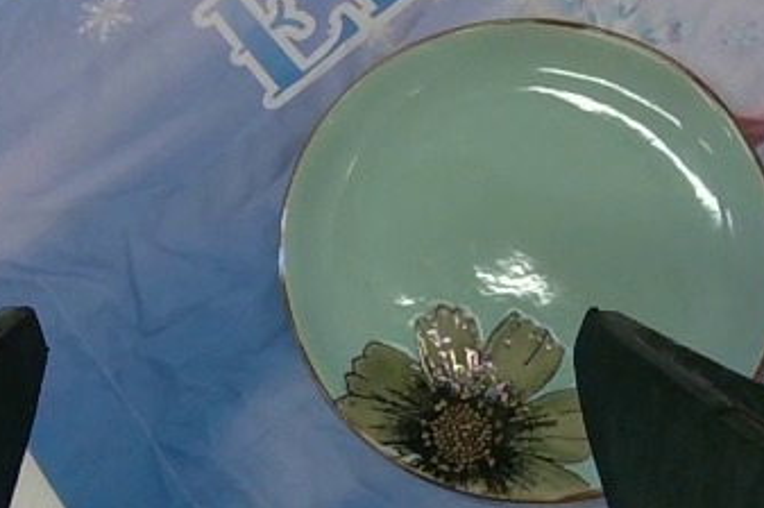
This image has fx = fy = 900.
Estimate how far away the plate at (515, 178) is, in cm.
35.9
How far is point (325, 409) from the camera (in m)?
0.373
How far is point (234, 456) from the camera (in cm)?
37.7
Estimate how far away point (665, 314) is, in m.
0.350
